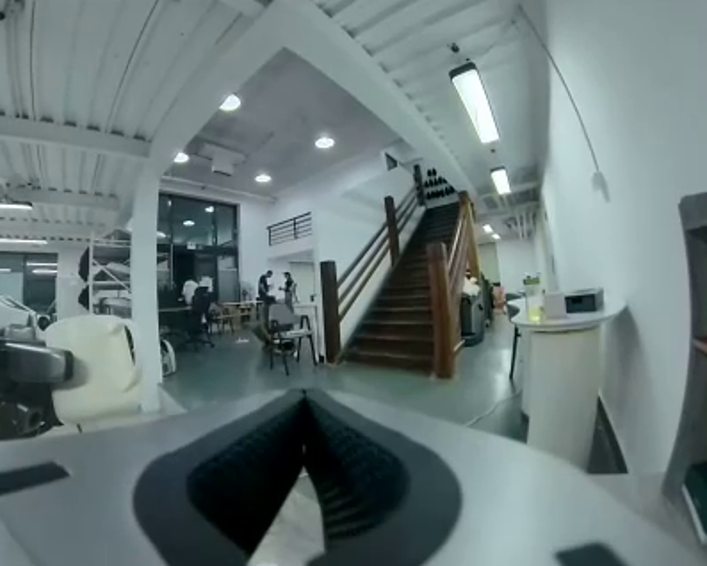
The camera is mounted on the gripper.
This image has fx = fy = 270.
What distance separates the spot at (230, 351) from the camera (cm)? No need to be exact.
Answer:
410 cm
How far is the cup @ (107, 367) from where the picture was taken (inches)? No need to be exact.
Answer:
7 in
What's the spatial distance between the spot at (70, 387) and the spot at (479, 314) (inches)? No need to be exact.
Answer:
167 in
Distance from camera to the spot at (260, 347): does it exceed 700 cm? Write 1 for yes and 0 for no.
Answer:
0
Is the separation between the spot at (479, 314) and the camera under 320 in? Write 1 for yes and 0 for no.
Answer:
1
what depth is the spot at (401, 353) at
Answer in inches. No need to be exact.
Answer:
125 in
